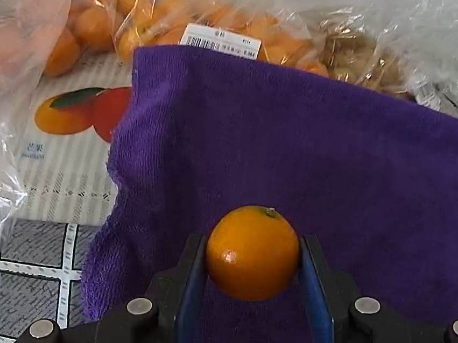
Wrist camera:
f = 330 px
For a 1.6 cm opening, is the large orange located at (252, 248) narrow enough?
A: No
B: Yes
A
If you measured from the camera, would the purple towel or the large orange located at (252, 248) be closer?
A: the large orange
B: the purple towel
A
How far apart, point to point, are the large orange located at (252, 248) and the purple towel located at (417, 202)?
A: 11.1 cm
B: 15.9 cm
B
